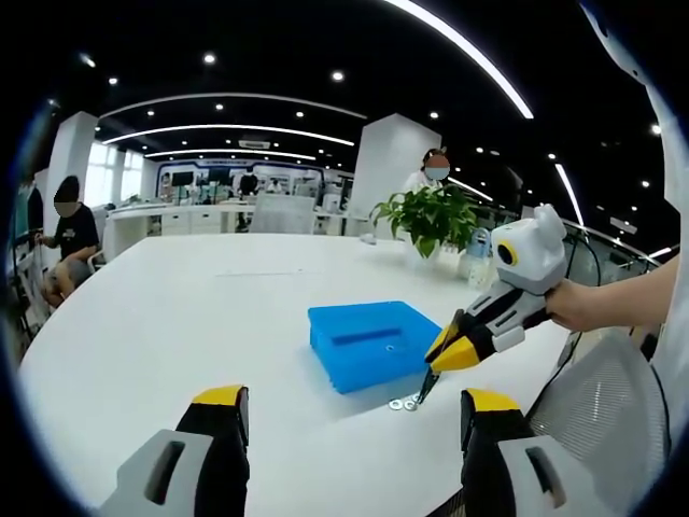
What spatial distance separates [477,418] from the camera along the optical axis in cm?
7.0

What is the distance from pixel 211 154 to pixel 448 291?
18.761 ft

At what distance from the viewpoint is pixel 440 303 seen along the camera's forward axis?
1.799 feet

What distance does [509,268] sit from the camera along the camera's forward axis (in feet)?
0.641

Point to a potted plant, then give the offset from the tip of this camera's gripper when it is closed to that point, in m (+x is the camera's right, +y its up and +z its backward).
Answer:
(431,215), offset (0.238, 0.266, -0.572)

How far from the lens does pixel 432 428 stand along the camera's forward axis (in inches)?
7.85

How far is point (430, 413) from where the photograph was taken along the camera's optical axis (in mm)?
221

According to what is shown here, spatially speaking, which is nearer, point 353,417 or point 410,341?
point 353,417

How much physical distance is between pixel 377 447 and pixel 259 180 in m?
5.398

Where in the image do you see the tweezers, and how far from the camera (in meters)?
(424, 386), 0.221 meters

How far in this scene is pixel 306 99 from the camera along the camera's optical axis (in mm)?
2665

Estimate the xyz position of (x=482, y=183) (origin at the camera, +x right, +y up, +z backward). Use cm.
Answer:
(270.0, 206.3, -399.8)

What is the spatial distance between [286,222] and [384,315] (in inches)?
57.07

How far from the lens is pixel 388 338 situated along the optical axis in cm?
35.7

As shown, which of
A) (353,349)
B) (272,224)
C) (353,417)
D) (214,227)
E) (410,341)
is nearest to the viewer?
(353,417)

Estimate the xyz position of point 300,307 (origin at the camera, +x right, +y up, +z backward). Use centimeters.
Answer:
(-10.6, -5.2, -42.4)

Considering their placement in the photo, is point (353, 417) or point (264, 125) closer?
point (353, 417)

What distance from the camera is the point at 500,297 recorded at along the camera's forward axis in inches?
8.41

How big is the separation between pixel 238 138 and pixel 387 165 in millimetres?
3610

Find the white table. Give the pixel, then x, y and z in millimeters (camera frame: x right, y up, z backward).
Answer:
(195, 323), at (-262, -71, -298)

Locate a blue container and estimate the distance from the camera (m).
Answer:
[366,343], 0.338 m
